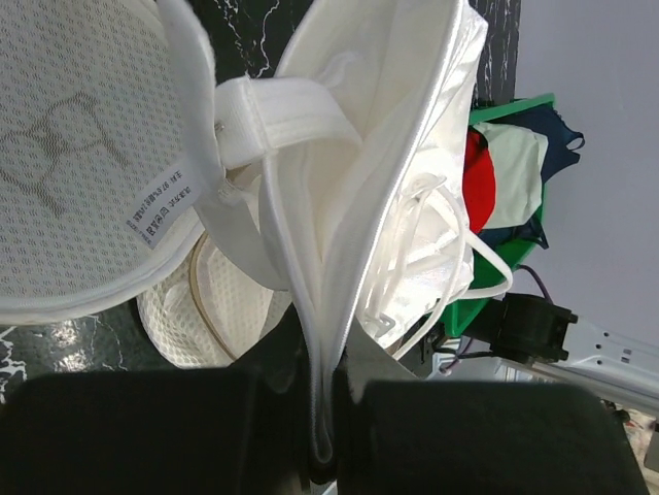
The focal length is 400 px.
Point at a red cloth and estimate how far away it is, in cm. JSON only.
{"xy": [479, 183], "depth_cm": 46.8}
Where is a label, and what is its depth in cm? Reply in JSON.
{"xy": [172, 191], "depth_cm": 10.7}
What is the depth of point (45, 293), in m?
0.18
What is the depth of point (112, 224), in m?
0.20
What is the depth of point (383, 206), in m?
0.10
